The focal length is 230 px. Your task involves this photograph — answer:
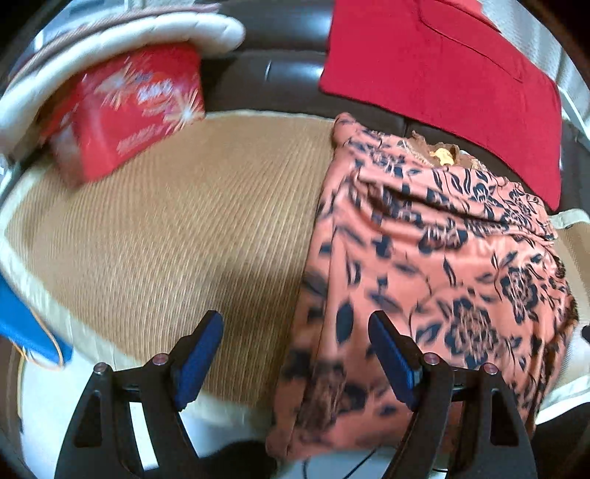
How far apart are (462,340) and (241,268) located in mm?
230

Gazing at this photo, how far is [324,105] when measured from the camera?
0.46m

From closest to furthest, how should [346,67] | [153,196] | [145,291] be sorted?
1. [145,291]
2. [153,196]
3. [346,67]

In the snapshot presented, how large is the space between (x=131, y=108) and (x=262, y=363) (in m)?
0.40

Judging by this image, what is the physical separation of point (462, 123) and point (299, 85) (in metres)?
0.44

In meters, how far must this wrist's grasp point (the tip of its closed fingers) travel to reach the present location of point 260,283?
0.08

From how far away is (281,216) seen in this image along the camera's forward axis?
0.825 feet

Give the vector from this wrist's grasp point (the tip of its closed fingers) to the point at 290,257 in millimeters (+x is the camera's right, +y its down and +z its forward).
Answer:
(-2, -30, 89)

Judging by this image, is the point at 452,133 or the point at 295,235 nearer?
the point at 295,235

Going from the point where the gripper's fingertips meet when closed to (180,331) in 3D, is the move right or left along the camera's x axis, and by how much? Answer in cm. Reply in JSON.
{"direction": "left", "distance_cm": 10.6}

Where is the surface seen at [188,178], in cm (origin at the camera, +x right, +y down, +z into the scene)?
(-14.7, -10.5, 28.4)

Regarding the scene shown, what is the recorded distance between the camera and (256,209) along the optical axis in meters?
0.26

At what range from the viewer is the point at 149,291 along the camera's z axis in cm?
20.2

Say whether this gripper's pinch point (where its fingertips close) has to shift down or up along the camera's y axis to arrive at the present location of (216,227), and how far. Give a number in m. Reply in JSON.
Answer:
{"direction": "up", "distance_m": 0.063}

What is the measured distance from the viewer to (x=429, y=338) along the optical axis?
0.542ft

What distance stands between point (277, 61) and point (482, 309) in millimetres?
649

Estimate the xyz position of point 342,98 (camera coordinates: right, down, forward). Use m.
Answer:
(0.118, -0.373, 0.448)

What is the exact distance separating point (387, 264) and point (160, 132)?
0.41 metres

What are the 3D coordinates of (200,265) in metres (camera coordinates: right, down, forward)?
(-0.093, 0.013, 0.215)

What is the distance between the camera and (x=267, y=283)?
20.7 cm

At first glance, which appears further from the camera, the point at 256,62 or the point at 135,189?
the point at 256,62

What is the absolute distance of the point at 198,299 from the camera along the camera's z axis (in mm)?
199

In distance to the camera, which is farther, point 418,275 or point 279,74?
point 279,74

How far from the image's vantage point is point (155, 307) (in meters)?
0.20

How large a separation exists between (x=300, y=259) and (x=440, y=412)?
7.20 inches

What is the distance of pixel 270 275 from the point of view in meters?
0.21

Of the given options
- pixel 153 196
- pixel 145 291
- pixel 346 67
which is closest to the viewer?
pixel 145 291
